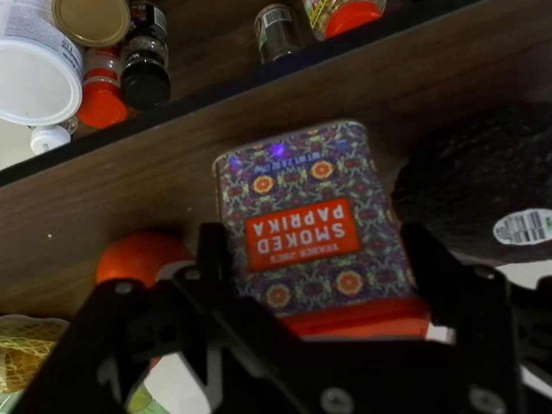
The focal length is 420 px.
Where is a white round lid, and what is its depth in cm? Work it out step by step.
Pixel: (50, 137)
Opposite edges: (30, 143), (66, 130)
Span in the image = sqrt((66 - 30)**2 + (143 - 130)**2) = 38 px
Real span ~ 4.0 cm
Distance = focal length * real span / span in the image = 420 * 4.0 / 38 = 44.2 cm
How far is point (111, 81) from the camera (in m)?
0.45
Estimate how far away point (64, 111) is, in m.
0.43
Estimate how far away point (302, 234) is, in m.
0.14
